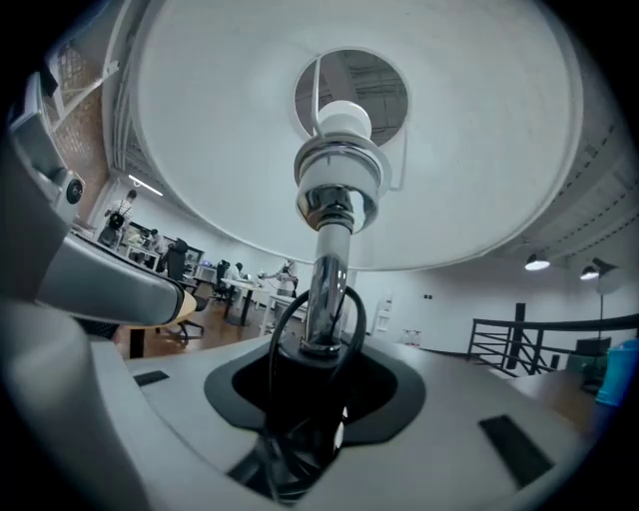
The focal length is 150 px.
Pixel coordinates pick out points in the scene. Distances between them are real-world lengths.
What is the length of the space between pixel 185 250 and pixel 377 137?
2901mm

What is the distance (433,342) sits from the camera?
8.609 ft

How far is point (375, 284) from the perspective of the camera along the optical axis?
3468 millimetres

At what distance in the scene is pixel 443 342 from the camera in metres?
2.528

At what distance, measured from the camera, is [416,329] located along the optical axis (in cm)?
286.7

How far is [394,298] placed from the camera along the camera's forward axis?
10.637ft

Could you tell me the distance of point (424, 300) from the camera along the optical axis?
2.987m

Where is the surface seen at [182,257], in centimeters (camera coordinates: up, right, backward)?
(-4.7, -182.3, -160.5)

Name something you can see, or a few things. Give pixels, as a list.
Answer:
- chrome stem (324,269)
- shade (479,150)

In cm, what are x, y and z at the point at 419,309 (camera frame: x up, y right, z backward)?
(-127.7, 232.1, -297.3)

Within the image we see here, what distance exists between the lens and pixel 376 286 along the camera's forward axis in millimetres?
3445

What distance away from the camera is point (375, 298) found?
132.89 inches
